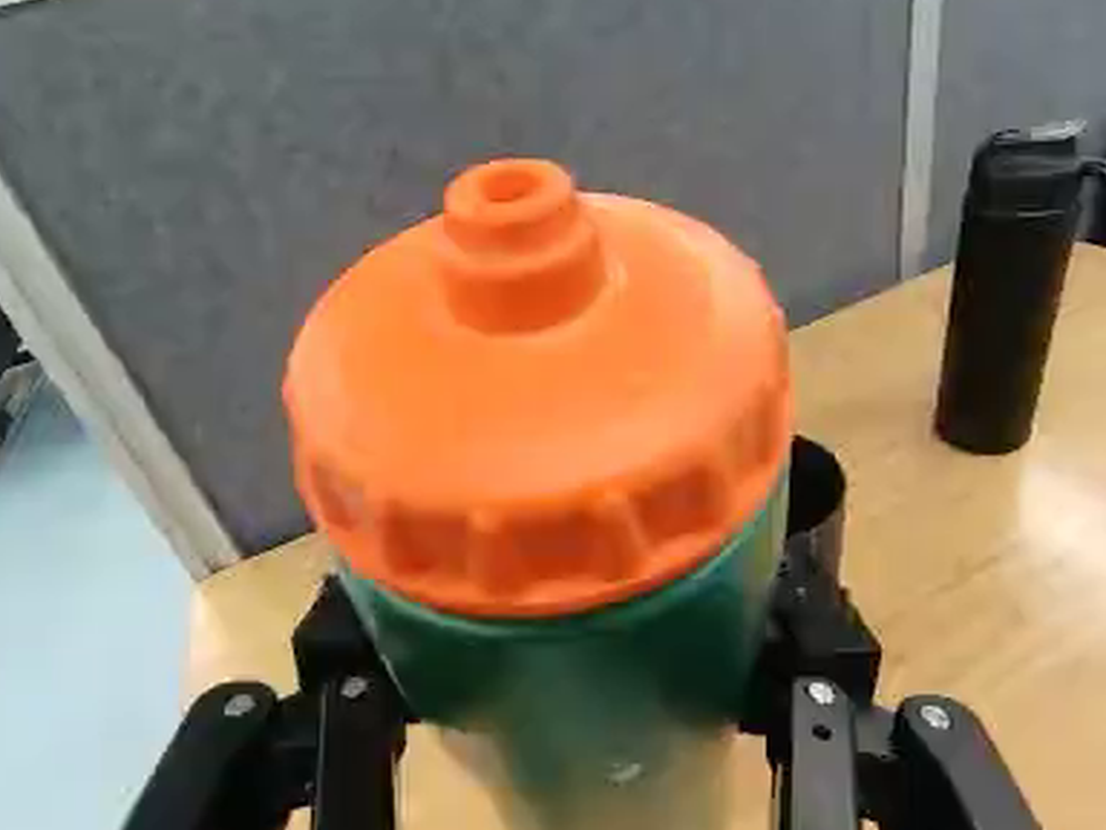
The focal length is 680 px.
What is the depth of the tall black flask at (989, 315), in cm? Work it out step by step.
Real size ≈ 20.9 cm
Endpoints: (936, 401), (1088, 159)
Apparent size = √((1088 - 936)² + (401 - 159)²) = 286 px
Depth = focal length × real size / apparent size = 680 × 20.9 / 286 = 49.7 cm
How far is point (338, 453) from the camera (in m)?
0.077
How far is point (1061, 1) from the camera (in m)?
0.792
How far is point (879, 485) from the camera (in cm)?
56.9
